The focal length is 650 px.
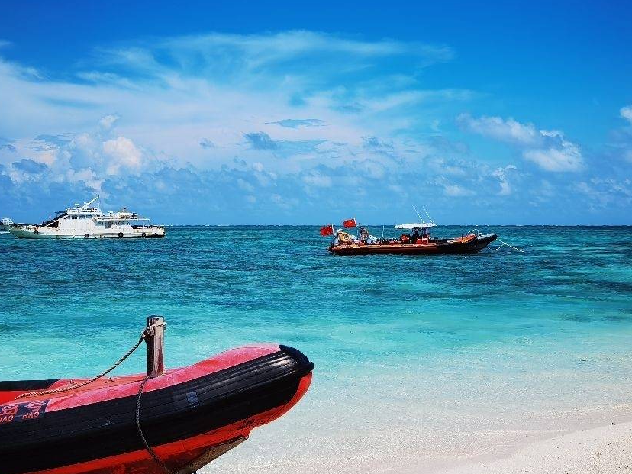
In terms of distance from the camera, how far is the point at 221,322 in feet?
60.0

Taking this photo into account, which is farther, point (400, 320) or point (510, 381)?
point (400, 320)

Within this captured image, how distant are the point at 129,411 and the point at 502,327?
521 inches

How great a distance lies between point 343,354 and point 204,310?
8400mm

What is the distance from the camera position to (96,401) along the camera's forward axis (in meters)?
4.90

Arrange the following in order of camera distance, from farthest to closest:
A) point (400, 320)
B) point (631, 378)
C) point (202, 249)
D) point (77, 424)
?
point (202, 249) > point (400, 320) > point (631, 378) > point (77, 424)

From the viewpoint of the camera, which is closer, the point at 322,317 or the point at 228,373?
the point at 228,373

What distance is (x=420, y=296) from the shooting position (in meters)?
24.4

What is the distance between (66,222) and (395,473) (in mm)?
80611

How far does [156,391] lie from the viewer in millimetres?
4916

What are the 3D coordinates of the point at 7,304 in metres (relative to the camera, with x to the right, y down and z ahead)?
(-10.13, 2.20, 22.12)

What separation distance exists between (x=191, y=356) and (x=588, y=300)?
14.6 meters

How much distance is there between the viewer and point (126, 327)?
17.6 meters

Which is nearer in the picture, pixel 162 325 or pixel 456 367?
pixel 162 325

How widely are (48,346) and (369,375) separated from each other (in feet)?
25.9

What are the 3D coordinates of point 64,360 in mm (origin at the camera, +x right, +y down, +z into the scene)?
(-5083, 2501, 13627)

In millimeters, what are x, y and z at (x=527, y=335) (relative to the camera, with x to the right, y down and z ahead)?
(4985, 2324, 15160)

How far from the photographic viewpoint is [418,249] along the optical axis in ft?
150

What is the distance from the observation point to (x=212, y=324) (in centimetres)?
1803

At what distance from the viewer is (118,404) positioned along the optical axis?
4.87 m

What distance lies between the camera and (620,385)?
9855mm

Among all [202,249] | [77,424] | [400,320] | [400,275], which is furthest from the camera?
[202,249]

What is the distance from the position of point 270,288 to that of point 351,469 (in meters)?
21.1
